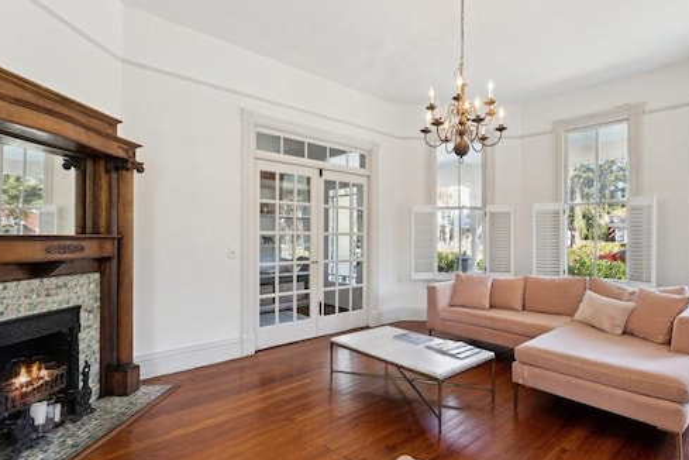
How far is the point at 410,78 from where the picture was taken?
15.1 feet

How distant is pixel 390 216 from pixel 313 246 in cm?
131

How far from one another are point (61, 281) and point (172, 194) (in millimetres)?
1173

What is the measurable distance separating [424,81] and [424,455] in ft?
13.4

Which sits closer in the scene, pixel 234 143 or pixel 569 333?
pixel 569 333

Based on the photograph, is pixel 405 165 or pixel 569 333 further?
pixel 405 165

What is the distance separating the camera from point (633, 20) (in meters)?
3.15

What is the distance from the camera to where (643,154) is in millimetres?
4132

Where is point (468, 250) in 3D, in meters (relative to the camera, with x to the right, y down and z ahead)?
(1.86, 0.30, 5.40)

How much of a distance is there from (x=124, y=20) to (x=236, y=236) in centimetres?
210

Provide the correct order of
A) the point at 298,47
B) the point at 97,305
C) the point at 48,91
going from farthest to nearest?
the point at 298,47
the point at 97,305
the point at 48,91

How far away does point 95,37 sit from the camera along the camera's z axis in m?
3.18

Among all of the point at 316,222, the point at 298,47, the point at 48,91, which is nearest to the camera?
the point at 48,91

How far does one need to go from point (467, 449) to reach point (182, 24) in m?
4.24

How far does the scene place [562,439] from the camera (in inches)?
89.2

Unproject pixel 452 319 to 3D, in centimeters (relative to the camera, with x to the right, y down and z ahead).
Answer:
(125, 102, 417)

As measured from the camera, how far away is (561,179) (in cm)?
477

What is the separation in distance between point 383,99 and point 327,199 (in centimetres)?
171

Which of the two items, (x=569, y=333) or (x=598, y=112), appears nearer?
(x=569, y=333)

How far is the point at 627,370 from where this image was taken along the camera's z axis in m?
2.21

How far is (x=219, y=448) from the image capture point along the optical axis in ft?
7.85

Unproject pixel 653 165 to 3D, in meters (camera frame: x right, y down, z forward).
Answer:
(3.64, -0.76, 4.07)

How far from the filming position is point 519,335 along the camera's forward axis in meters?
3.57
